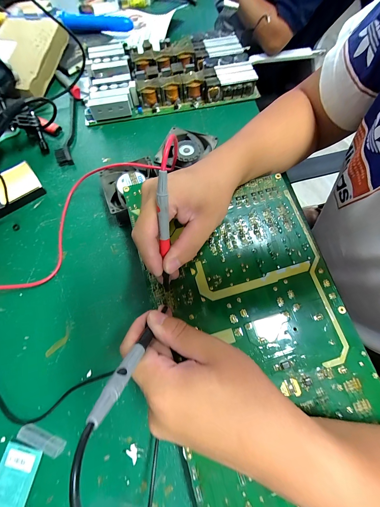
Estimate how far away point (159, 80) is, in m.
0.416
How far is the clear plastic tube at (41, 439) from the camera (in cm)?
22.2
